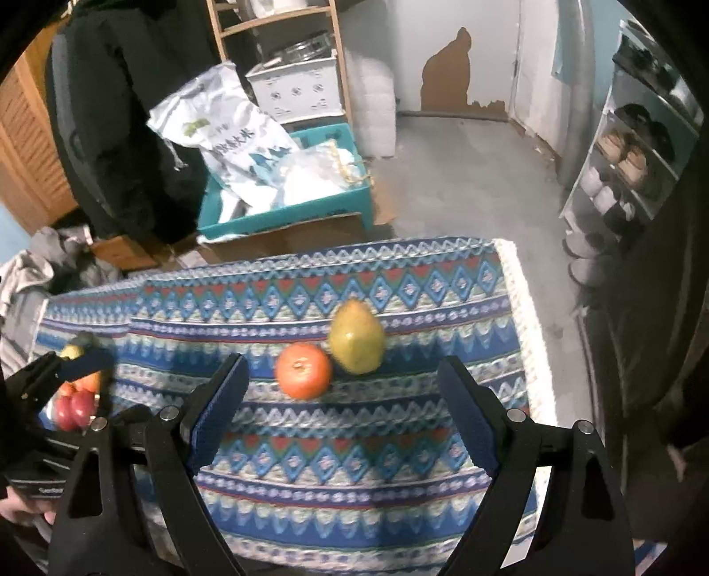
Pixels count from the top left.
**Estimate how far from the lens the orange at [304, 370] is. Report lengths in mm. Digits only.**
271

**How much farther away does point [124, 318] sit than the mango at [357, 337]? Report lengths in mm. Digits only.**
113

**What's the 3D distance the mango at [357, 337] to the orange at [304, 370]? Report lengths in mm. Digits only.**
65

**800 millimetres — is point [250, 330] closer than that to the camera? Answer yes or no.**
Yes.

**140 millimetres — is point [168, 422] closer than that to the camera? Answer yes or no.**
Yes.

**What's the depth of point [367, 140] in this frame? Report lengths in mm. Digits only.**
1025

